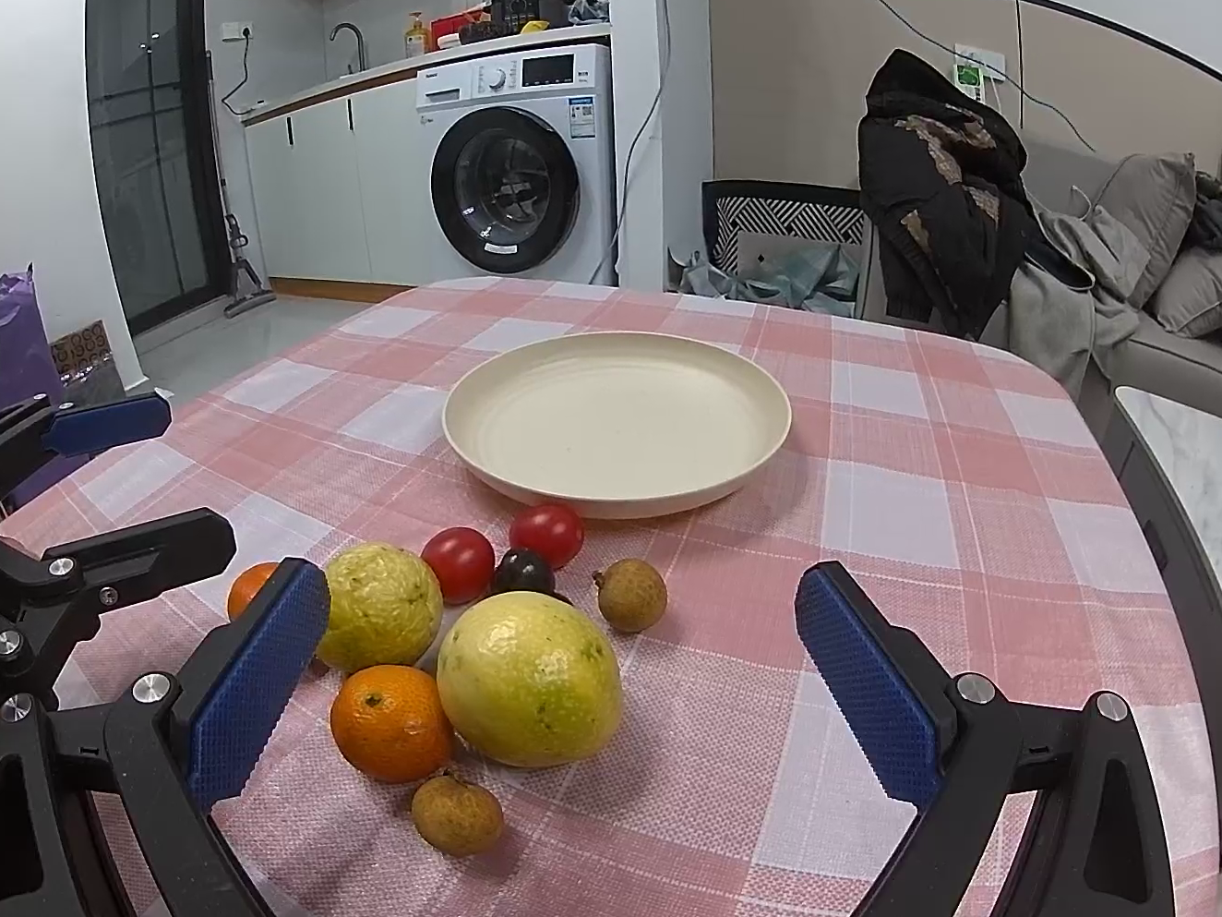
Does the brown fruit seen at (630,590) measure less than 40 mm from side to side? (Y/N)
Y.

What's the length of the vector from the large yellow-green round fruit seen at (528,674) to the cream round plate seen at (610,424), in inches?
8.6 in.

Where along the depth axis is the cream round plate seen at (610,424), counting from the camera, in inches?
13.6 in.

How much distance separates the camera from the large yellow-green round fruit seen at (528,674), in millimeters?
138 mm.

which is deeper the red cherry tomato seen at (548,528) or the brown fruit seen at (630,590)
The red cherry tomato.

